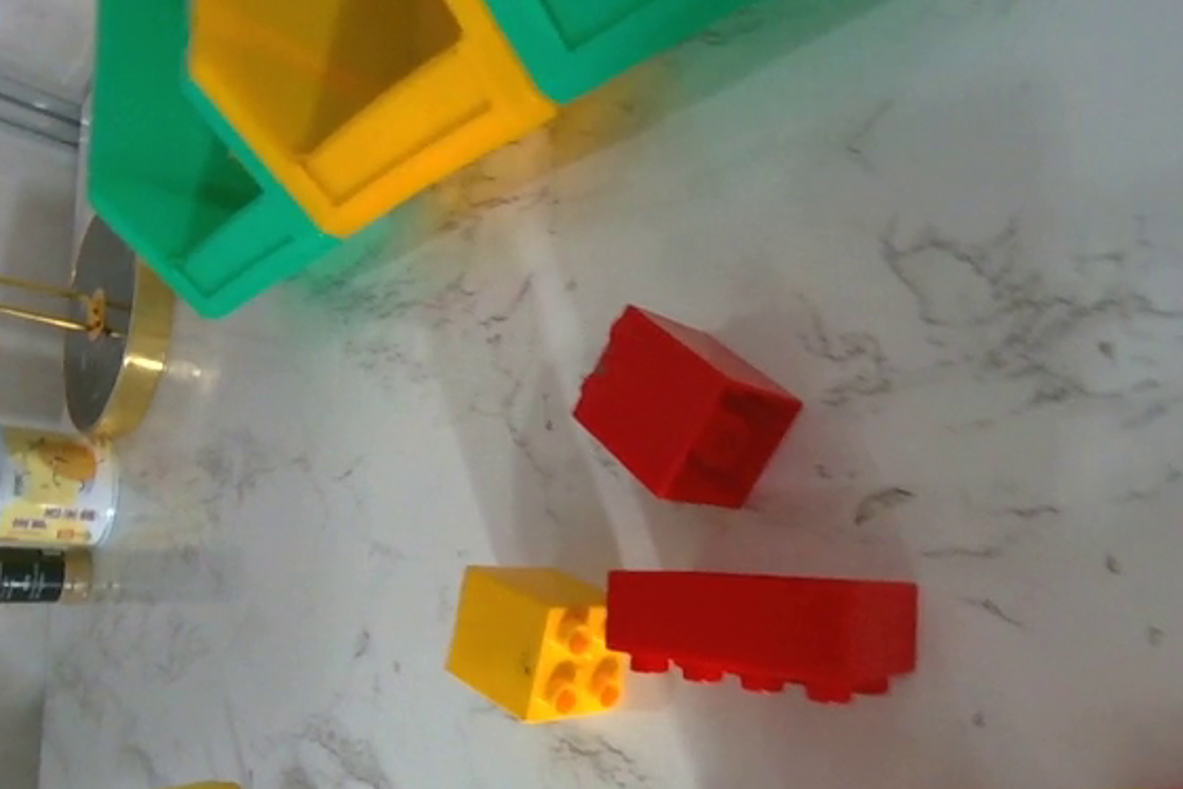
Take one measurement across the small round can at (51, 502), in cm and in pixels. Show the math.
Real size: about 7.2 cm
Endpoints: (51, 433), (51, 545)
Size in the image = 545 - 433 = 112 px
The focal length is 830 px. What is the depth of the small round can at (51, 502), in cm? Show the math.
Distance = focal length * real size / size in the image = 830 * 7.2 / 112 = 53.4 cm
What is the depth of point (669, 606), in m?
0.183
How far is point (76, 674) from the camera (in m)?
0.570
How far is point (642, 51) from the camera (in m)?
0.205
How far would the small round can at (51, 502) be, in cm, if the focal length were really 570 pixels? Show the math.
Distance = focal length * real size / size in the image = 570 * 7.2 / 112 = 36.6 cm
